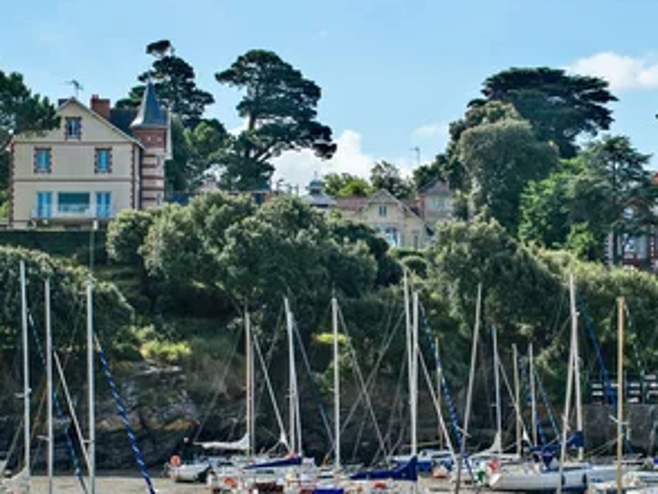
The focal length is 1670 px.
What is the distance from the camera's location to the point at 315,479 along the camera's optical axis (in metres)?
62.0

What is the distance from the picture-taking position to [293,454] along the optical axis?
6998 centimetres

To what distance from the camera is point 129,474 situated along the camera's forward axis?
76758mm

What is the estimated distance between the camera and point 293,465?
68.1m

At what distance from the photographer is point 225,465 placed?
7128 cm

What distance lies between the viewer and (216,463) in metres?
72.9

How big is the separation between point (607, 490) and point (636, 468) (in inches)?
312

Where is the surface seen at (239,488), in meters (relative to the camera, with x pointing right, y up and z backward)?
(-3.31, -8.89, -61.51)

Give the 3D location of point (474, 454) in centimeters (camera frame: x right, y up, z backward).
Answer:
(686, -977, -7830)

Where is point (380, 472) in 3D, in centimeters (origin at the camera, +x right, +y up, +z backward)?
(197, -862, -6366)

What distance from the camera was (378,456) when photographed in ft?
258

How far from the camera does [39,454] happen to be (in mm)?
78331

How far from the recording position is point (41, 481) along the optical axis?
230 ft
